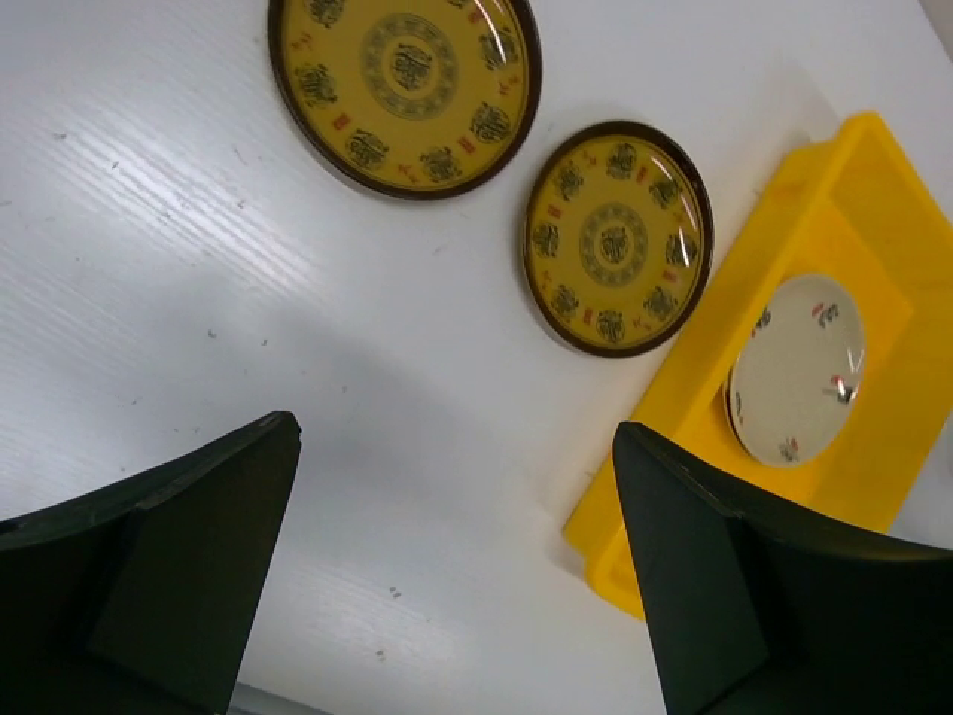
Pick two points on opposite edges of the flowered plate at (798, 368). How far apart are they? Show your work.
Actual span: about 14.9 cm
Edge pixels: (757, 458), (842, 288)
Span in pixels = sqrt((842 - 757)^2 + (458 - 288)^2) = 190 px
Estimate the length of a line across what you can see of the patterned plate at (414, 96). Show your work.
Actual span: about 14.2 cm
Edge pixels: (285, 99), (538, 99)
Span in pixels = 538 - 285 = 253 px
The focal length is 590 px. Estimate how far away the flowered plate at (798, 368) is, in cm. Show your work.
Distance = focal length * actual span / span in pixels = 590 * 14.9 / 190 = 46.3 cm
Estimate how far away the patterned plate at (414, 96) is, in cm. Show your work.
Distance = focal length * actual span / span in pixels = 590 * 14.2 / 253 = 33.1 cm
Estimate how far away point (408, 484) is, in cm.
35.6
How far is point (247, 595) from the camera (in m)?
0.12
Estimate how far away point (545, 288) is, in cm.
36.8
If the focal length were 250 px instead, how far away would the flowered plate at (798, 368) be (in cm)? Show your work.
Distance = focal length * actual span / span in pixels = 250 * 14.9 / 190 = 19.6 cm
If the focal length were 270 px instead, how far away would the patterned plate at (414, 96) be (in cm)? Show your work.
Distance = focal length * actual span / span in pixels = 270 * 14.2 / 253 = 15.2 cm
